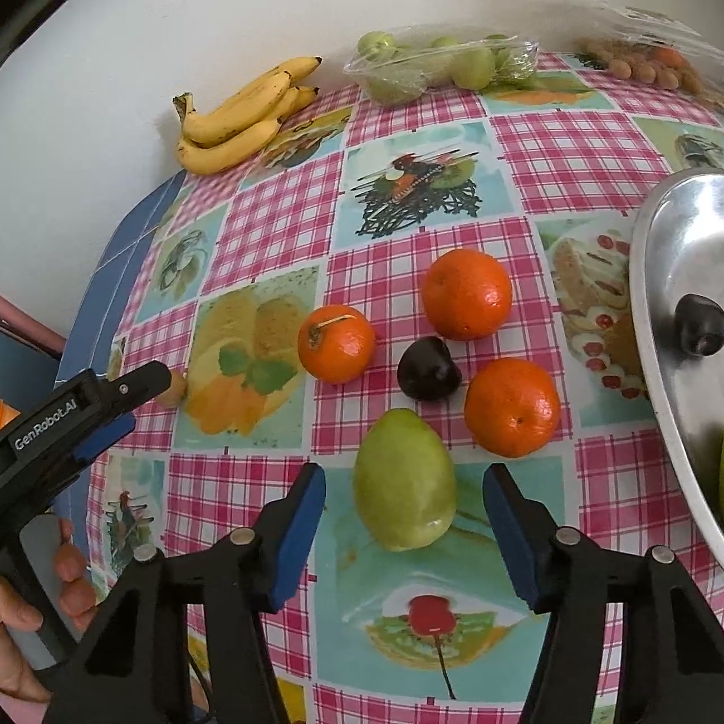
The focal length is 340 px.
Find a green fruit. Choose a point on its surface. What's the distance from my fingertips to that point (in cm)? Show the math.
Where the fingertips would meet: pixel (403, 477), depth ≈ 12.9 cm
Green fruit: pixel (404, 473), depth ≈ 11.3 cm
Forward = object depth - fingertip depth = 11.3 - 12.9 = -1.6 cm
Right of the fingertips ≈ 0.0 cm
Down from the fingertips ≈ -0.6 cm
Total distance = √(forward² + right² + down²) = √((-1.6)² + 0.0² + (-0.6)²) = 1.7 cm
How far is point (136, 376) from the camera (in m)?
0.14
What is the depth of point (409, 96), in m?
0.23
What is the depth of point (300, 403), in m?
0.17
